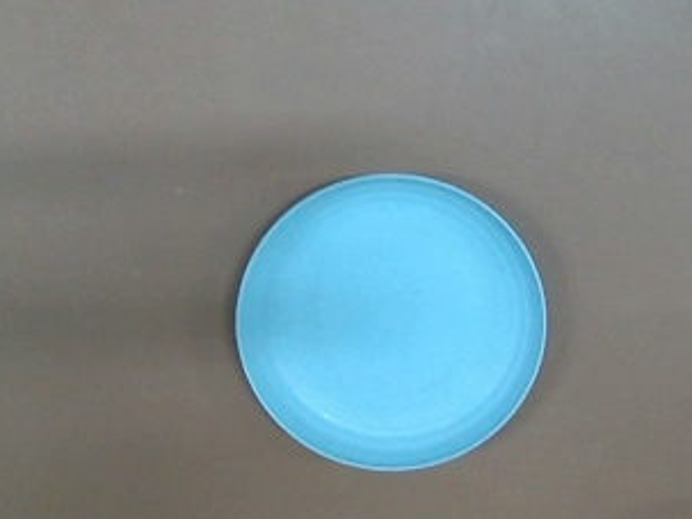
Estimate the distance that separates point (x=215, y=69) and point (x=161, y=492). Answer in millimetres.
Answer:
301 mm
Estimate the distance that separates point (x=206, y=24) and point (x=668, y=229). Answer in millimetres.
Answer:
328 mm
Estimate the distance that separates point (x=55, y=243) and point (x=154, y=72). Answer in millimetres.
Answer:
135 mm
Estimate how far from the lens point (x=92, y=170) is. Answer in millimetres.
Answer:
590 mm
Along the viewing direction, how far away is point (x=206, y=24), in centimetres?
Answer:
56.3 cm
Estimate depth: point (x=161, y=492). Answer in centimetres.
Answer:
64.0 cm
